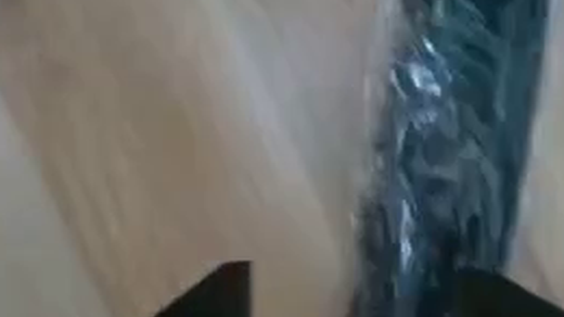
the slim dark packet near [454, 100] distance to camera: 127 millimeters
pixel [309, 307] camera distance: 131 millimeters
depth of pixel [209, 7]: 129 millimeters
